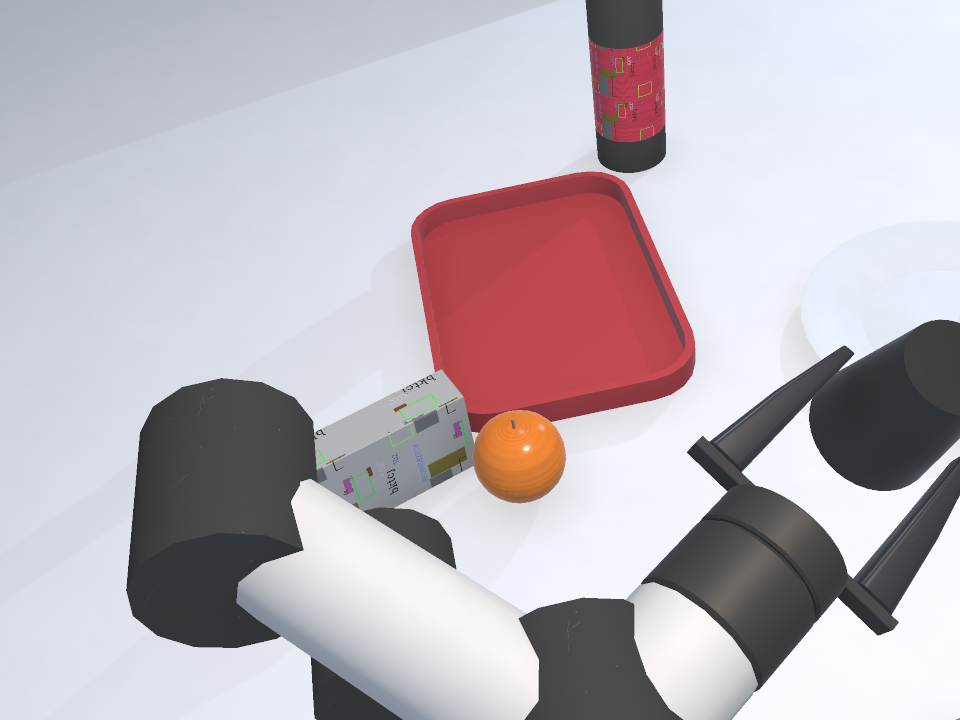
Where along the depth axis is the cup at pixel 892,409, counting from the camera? 53.7 cm
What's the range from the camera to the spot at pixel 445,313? 105.2 cm
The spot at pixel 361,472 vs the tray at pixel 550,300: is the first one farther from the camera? no
